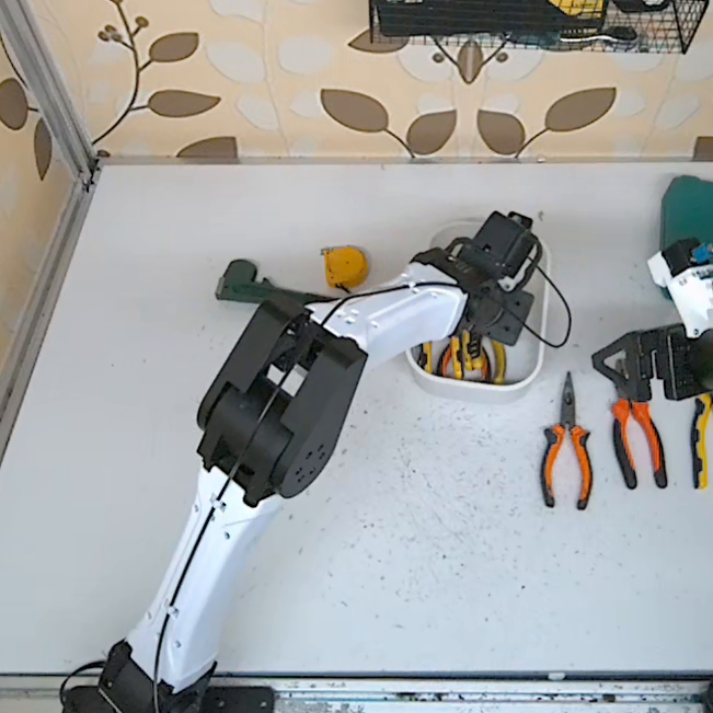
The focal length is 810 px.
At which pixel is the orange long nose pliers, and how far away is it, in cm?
(555, 433), 93.5 cm
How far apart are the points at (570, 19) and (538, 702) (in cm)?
69.5
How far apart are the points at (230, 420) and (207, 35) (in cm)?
65.9
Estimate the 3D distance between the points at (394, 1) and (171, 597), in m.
0.60
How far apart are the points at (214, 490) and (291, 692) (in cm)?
30.7
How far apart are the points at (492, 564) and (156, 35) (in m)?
0.80
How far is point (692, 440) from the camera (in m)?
0.93
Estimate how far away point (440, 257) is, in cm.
78.6
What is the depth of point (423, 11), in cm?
86.1
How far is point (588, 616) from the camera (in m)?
0.84
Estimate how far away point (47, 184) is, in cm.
118.3
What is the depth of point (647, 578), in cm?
84.9
